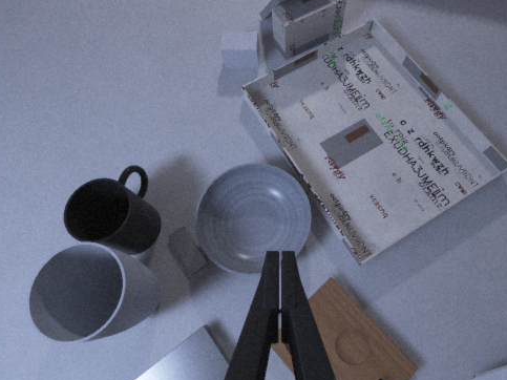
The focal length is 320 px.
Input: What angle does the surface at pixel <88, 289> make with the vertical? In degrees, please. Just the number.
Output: 9
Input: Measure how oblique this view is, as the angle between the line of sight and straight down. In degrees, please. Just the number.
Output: 21
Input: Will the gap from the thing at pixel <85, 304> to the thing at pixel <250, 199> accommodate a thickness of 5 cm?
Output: yes
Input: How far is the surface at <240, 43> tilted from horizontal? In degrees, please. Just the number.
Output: 0
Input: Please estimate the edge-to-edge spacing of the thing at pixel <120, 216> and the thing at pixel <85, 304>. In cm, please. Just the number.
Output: 1
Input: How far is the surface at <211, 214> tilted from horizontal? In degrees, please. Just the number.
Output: 44
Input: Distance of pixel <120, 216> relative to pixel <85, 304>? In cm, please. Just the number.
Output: 13
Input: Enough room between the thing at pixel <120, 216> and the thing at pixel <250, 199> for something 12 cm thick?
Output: no
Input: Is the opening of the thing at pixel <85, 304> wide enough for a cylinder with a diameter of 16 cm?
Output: no
